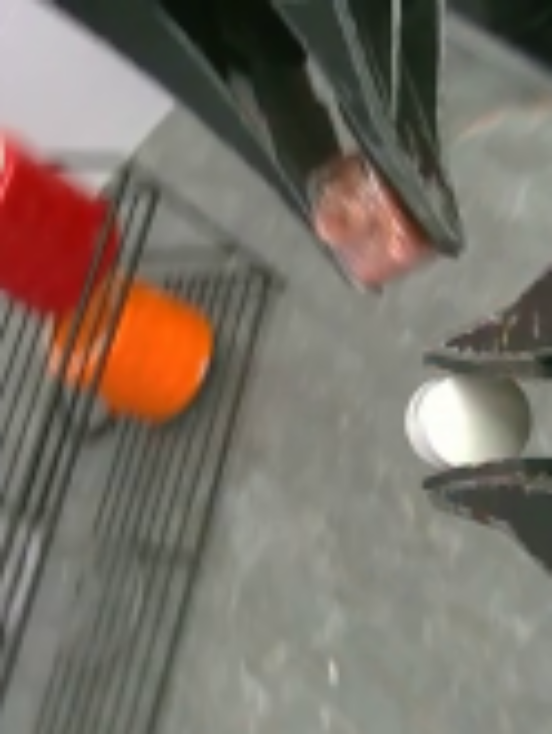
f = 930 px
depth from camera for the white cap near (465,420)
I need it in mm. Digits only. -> 135
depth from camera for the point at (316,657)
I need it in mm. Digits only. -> 559
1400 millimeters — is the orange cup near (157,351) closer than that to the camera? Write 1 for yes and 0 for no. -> 1
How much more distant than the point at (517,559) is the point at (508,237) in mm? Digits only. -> 83
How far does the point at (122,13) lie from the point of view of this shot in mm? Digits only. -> 228
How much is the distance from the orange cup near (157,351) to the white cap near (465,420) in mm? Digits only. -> 520
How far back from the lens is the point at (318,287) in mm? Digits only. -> 666
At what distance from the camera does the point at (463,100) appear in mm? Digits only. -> 656
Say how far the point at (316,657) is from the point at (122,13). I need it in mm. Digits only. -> 427
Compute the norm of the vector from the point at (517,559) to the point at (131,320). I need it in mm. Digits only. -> 293
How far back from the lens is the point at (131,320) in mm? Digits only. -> 627
